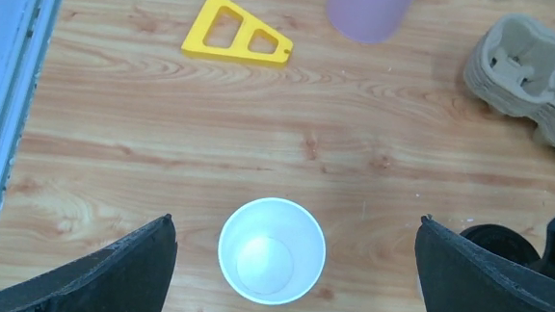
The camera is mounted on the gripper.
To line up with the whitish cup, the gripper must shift left.
